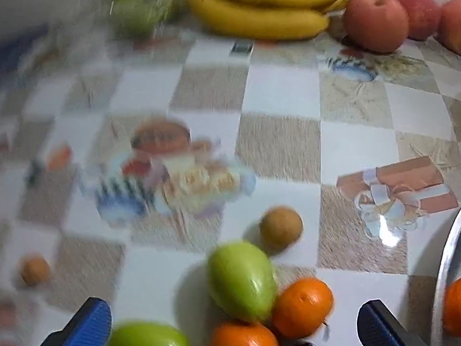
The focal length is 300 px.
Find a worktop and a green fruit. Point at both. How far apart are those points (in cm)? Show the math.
Worktop: at (275, 99), depth ≈ 24.7 cm
Green fruit: at (240, 284), depth ≈ 15.0 cm
Gap in the image plane ≈ 14.1 cm
Depth gap = 24.7 - 15.0 = 9.7 cm
Distance = √(gap in the image plane² + depth gap²) = √(14.1² + 9.7²) = 17.1 cm
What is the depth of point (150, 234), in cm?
21.0
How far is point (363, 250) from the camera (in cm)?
18.8
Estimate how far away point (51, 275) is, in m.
0.204
